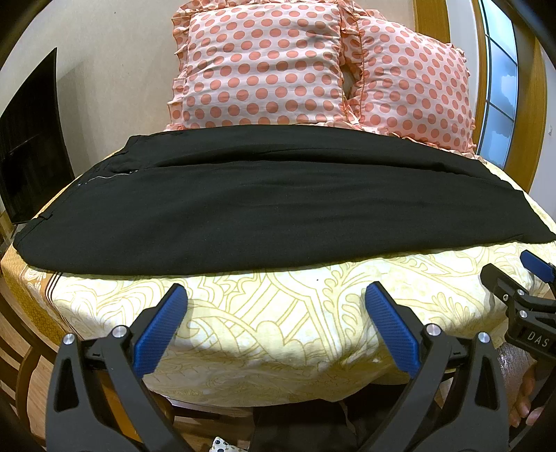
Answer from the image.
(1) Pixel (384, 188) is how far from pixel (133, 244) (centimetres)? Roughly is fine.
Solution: around 25 cm
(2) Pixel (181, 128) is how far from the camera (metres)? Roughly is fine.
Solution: around 0.50 m
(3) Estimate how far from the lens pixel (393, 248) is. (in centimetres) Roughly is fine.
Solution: around 14 cm
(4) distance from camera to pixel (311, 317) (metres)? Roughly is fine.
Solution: around 0.11 m
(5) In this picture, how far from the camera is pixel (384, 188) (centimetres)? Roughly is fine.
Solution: around 21 cm
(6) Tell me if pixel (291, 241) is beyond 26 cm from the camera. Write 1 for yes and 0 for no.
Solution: 0
